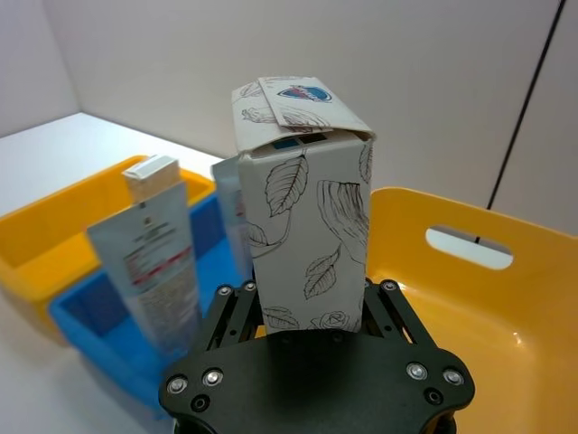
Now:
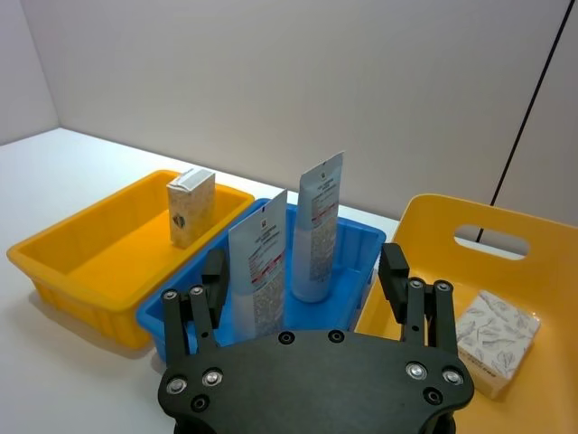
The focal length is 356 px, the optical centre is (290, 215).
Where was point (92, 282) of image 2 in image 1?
[54, 267]
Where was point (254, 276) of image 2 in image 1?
[135, 277]
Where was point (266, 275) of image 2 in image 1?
[157, 276]
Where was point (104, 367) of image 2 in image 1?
[36, 355]
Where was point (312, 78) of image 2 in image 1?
[289, 52]
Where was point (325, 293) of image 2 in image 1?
hidden
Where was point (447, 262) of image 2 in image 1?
[419, 267]
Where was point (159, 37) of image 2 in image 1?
[147, 17]
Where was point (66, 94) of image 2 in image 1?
[82, 80]
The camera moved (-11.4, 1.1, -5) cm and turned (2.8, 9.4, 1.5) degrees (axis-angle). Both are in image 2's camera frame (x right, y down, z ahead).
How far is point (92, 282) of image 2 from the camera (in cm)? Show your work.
In image 1: (54, 267)
Lens distortion: small
Corrected for the turn = (54, 267) rotated by (-2.8, -9.4, -1.5) degrees = (-42, 301)
Disparity in x = -42 - 92 = -134 px
Pixels from centre = -42 - 290 = -332 px
Depth = (focal length * move right - pixels from centre * move ahead) / disparity = (356 * (-11.4) - (-332) * (-5)) / (-134) = (-4058.4 - 1660) / (-134) = -5718.4 / (-134) = 42.7 cm
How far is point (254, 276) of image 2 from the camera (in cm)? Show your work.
In image 1: (135, 277)
Lens distortion: small
Corrected for the turn = (135, 277) rotated by (-2.8, -9.4, -1.5) degrees = (59, 307)
Disparity in x = 59 - 254 = -195 px
Pixels from centre = 59 - 290 = -231 px
Depth = (focal length * move right - pixels from centre * move ahead) / disparity = (356 * (-11.4) - (-231) * (-5)) / (-195) = (-4058.4 - 1155) / (-195) = -5213.4 / (-195) = 26.7 cm
